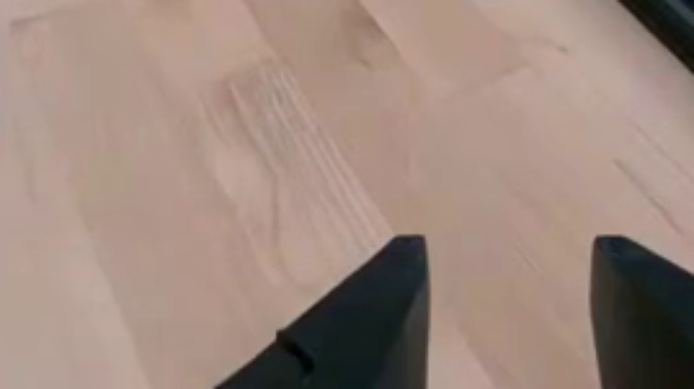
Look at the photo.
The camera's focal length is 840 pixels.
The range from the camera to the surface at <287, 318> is 27.9 centimetres.
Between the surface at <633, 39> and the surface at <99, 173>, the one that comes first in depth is the surface at <99, 173>.
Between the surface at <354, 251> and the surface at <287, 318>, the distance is 3.4 centimetres.
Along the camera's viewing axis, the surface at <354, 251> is 29.5 centimetres out.
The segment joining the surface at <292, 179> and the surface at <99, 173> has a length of 6.9 centimetres.
